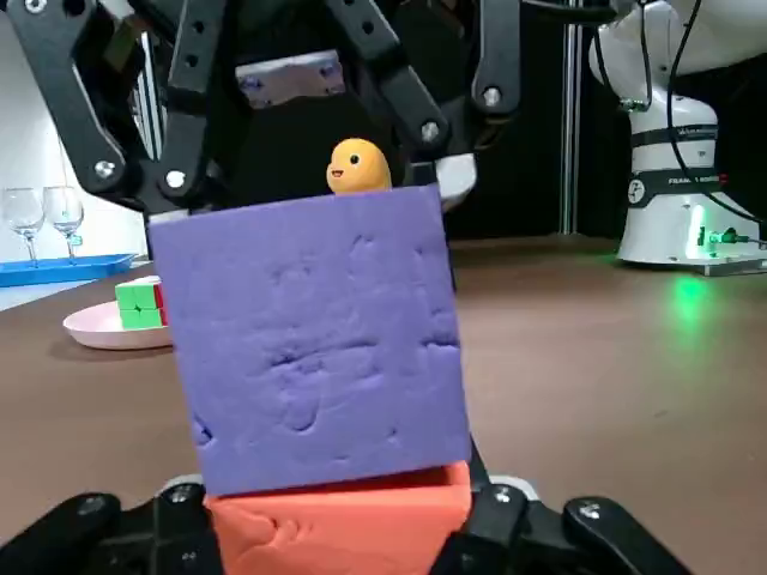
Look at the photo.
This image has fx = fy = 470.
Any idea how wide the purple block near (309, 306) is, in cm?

5.7 centimetres.

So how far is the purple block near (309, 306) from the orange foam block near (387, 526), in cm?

4.8 centimetres.

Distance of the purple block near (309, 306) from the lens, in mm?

91 millimetres.

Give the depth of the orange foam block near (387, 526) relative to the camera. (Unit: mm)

96 millimetres.

